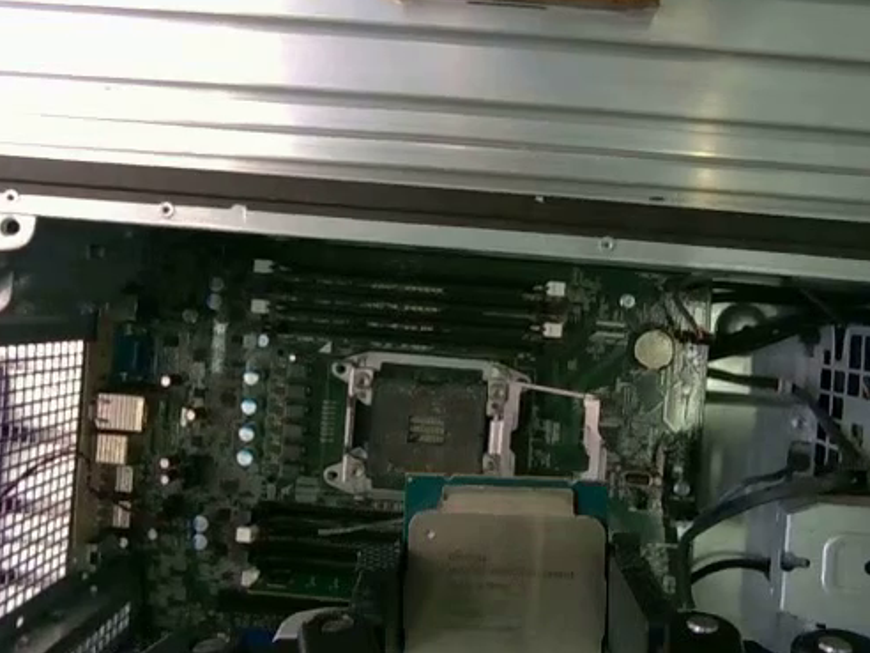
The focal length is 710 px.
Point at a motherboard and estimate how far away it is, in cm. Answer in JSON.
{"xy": [306, 376], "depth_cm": 36.5}
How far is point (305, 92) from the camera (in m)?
0.393
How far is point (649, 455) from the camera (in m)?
0.364
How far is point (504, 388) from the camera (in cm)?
35.8
